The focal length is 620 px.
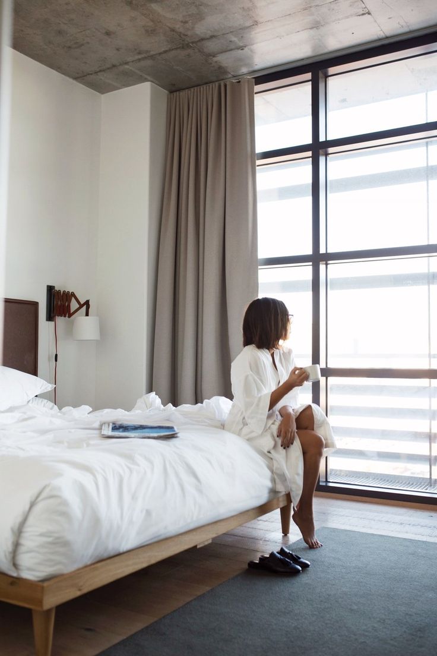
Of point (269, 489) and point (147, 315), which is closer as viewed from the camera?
point (269, 489)

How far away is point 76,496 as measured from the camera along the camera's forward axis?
1640mm

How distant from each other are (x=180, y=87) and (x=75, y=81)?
2.59 feet

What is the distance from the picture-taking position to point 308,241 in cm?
441

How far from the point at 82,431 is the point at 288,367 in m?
1.05

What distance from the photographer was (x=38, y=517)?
1576 mm

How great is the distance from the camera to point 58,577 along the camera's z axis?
1.57 m

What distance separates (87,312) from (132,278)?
413mm

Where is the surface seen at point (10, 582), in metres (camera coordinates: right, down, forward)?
(-0.52, 0.64, 1.57)

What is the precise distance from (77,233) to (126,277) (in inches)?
19.2

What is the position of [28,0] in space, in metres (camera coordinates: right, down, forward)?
(-1.11, -1.90, 3.62)

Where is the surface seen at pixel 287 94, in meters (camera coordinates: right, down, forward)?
(0.50, -1.71, 4.54)

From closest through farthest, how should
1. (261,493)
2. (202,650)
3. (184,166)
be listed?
(202,650) < (261,493) < (184,166)

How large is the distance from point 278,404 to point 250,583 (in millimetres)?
817

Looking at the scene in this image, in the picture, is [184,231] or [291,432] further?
[184,231]

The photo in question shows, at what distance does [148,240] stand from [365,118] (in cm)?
174

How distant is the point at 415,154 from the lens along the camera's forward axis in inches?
161

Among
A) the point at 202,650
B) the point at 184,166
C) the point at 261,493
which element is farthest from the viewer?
the point at 184,166

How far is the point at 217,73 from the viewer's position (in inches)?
178

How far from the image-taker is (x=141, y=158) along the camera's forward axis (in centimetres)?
465

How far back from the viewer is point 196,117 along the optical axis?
465 centimetres

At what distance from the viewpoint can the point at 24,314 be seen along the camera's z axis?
13.4 ft
